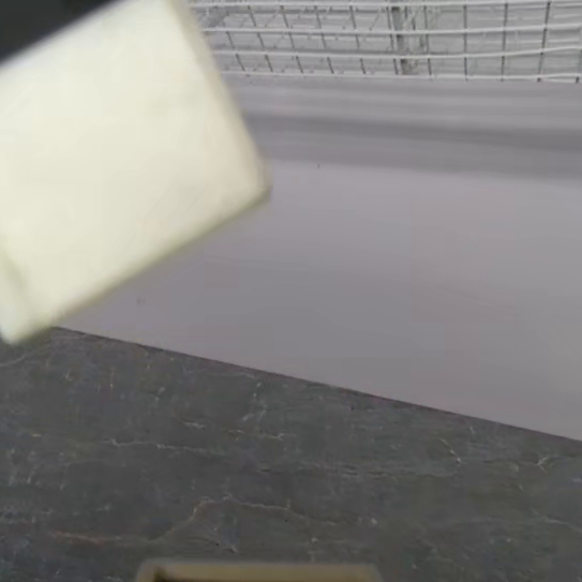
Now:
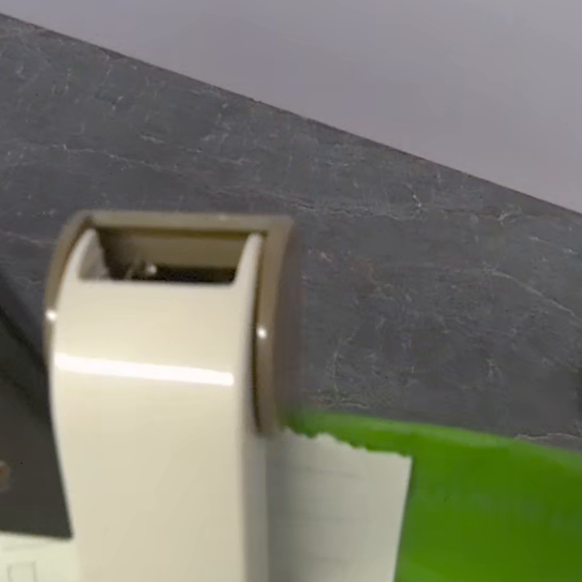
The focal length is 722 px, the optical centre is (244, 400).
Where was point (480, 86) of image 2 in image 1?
[498, 349]
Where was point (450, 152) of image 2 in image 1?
[479, 407]
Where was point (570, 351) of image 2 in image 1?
out of view
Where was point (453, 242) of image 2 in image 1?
[499, 494]
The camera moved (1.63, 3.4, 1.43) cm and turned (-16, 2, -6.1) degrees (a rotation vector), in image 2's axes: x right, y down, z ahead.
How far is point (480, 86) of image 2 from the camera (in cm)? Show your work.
In image 1: (498, 349)
Lens distortion: small, but non-square pixels can throw off triangulation
Depth by eye ~ 44.1 cm
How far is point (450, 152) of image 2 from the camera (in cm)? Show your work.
In image 1: (479, 407)
Lens distortion: small, but non-square pixels can throw off triangulation
Depth by eye ~ 47.7 cm
